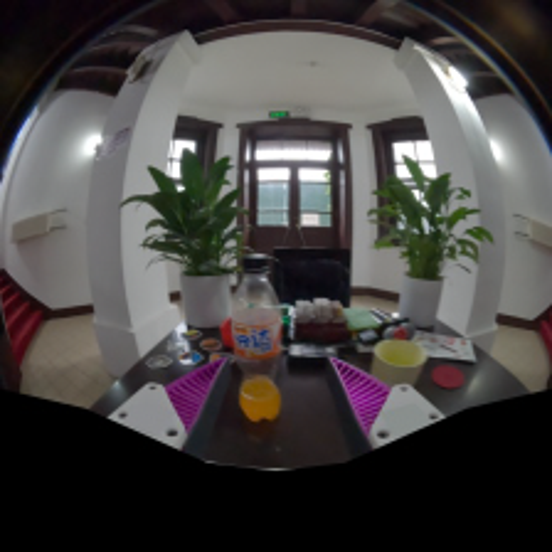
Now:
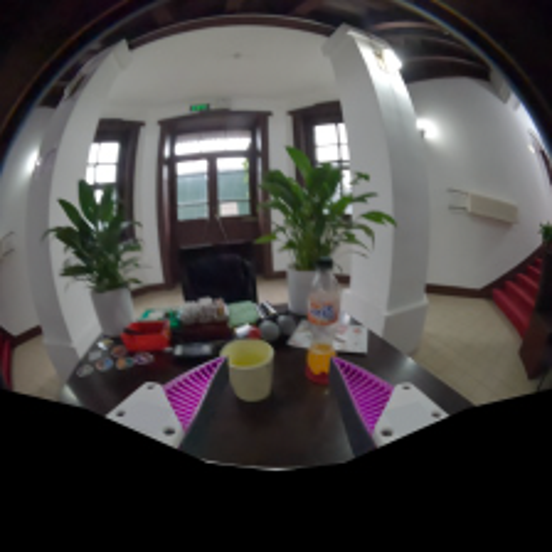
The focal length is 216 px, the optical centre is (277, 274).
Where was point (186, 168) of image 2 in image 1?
[267, 175]
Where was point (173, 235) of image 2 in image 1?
[252, 239]
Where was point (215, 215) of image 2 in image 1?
[296, 224]
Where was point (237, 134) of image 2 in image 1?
[318, 144]
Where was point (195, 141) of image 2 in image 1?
[276, 148]
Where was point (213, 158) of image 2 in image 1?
[294, 167]
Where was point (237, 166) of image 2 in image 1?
[319, 177]
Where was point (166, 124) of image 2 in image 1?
[245, 128]
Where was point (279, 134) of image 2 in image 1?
[360, 148]
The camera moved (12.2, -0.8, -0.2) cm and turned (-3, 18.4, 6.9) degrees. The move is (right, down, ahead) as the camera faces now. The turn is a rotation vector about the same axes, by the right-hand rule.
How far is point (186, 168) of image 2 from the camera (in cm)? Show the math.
In image 1: (267, 175)
Lens distortion: too large to triangulate
Depth by eye ~ 355.2 cm
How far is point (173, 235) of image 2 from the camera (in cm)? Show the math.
In image 1: (252, 239)
Lens distortion: too large to triangulate
Depth by eye ~ 372.5 cm
